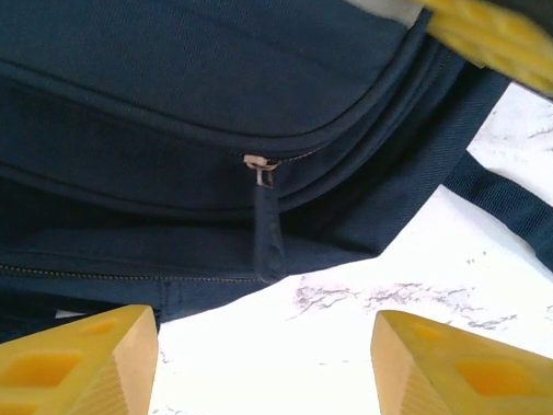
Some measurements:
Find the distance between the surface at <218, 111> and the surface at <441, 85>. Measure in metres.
roughly 0.086 m
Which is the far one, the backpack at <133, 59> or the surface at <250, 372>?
the surface at <250, 372>
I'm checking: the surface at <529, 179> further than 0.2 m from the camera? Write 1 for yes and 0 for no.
1
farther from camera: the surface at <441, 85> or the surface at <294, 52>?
the surface at <441, 85>
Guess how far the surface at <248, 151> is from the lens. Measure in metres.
roughly 0.132 m
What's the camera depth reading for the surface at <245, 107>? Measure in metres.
roughly 0.125 m
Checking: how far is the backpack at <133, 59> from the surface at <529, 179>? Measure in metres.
roughly 0.218 m
